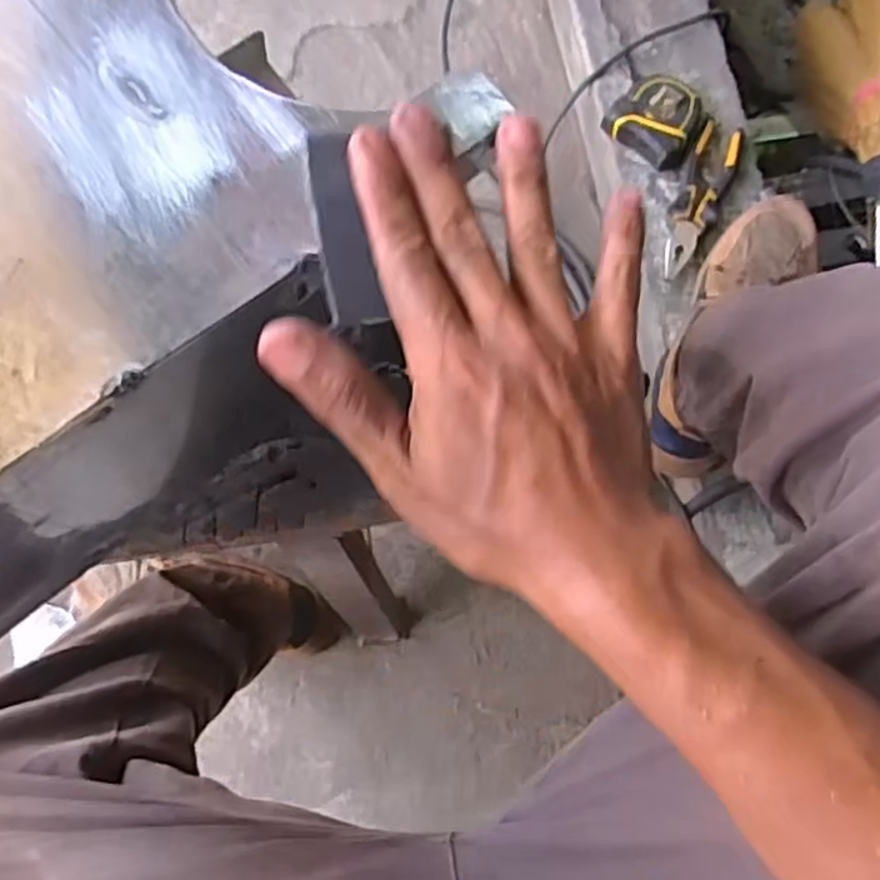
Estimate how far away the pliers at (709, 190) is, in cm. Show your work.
Opposite edges: (730, 131), (671, 280)
Actual size across the view: about 16.0 cm
Size in the image = sqrt((730 - 671)^2 + (280 - 131)^2) = 160 px
Focal length: about 790 px
Depth = focal length * actual size / size in the image = 790 * 16.0 / 160 = 79.0 cm
